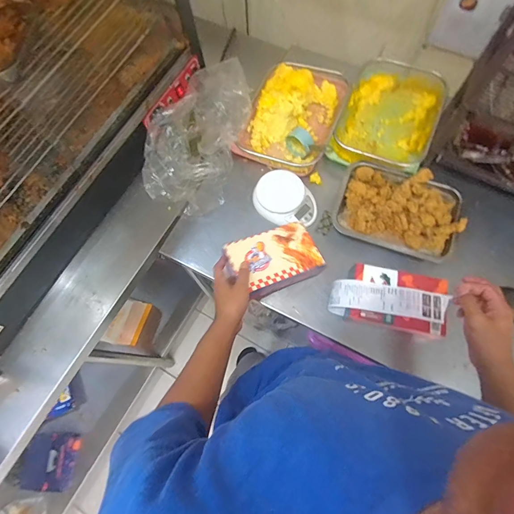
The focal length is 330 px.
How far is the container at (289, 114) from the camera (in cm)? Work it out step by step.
Edge pixels: (313, 66), (272, 169)
Real size ≈ 27.2 cm
Apparent size = √((313 − 272)² + (169 − 66)²) = 111 px
Depth = focal length × real size ÷ apparent size = 330 × 27.2 ÷ 111 = 80.9 cm
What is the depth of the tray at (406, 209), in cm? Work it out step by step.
Edge pixels: (342, 186), (466, 226)
Real size ≈ 28.3 cm
Apparent size = √((466 − 342)² + (226 − 186)²) = 130 px
Depth = focal length × real size ÷ apparent size = 330 × 28.3 ÷ 130 = 71.8 cm
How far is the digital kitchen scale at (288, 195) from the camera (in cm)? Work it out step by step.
Edge pixels: (251, 199), (315, 199)
Real size ≈ 14.4 cm
Apparent size = 315 − 251 = 64 px
Depth = focal length × real size ÷ apparent size = 330 × 14.4 ÷ 64 = 74.2 cm
